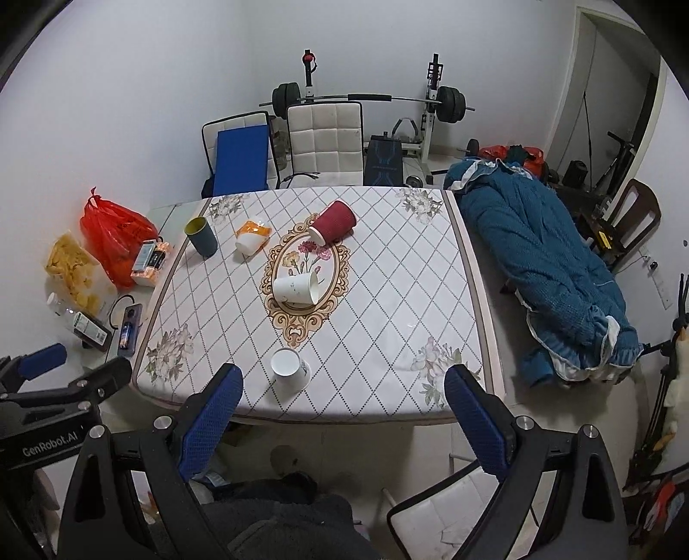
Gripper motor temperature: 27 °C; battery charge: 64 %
What's the straight distance from the dark blue cup @ (201,236) over to the red ribbed cup @ (333,223)? Give it in m. Just the number.
Answer:
0.365
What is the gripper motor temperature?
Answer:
The gripper motor temperature is 27 °C.
At what distance from the camera does the orange-and-white cup @ (252,236) appear? Give it in m. Just the number.
Answer:
0.666
Checking: how far is the red ribbed cup @ (333,223) from my camera right now? Give it in m. Just the number.
Answer:
0.671
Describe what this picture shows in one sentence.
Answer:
Several cups, some upright and some on their sides, sit on a table with a patterned white cloth in a room with chairs, a barbell on a rack and a heap of blue bedding.
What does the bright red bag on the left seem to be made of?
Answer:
It seems to be made of thin plastic.
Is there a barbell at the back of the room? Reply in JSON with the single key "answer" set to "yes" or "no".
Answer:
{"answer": "yes"}
Which is further off, the dark blue cup @ (201,236) or the white paper cup @ (289,368)?
Answer:
dark blue cup
